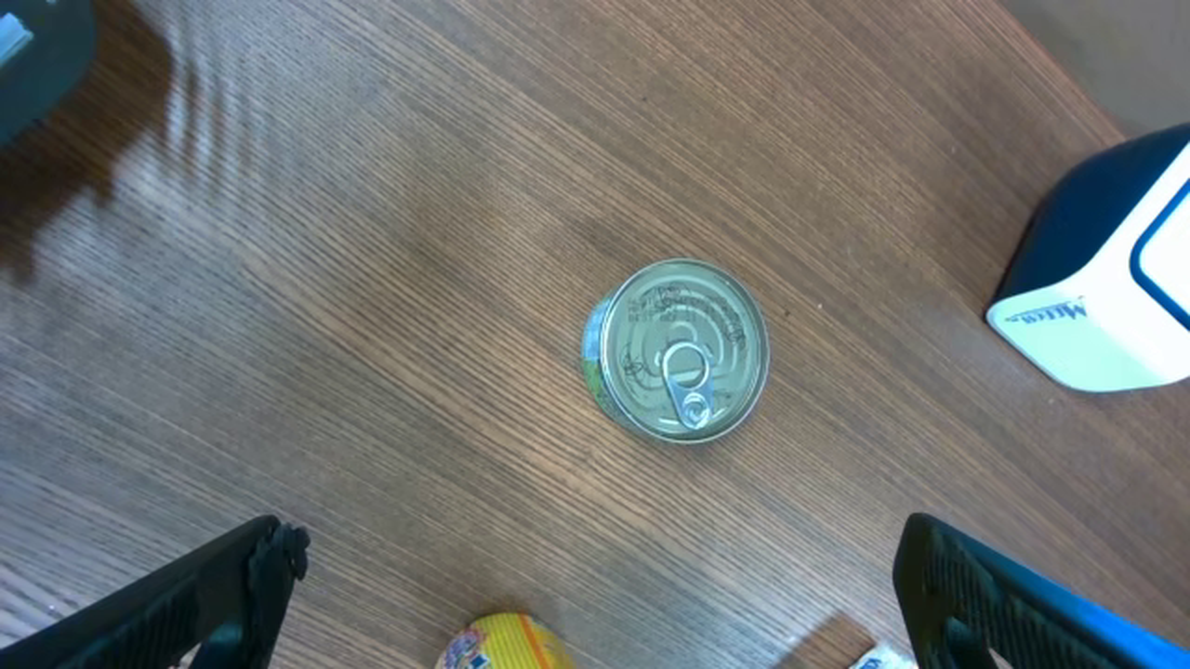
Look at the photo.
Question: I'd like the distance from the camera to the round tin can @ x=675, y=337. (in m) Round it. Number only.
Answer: 0.25

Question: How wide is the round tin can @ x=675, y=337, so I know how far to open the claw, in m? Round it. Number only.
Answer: 0.08

